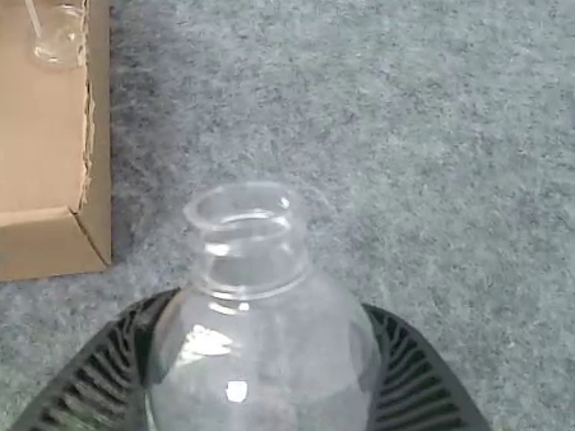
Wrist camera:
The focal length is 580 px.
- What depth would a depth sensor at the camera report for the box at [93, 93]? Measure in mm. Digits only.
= 227
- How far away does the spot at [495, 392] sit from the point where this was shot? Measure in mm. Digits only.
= 216
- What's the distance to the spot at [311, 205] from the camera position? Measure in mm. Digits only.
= 249
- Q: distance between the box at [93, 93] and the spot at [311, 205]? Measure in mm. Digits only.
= 100
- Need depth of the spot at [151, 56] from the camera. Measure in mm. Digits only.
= 284
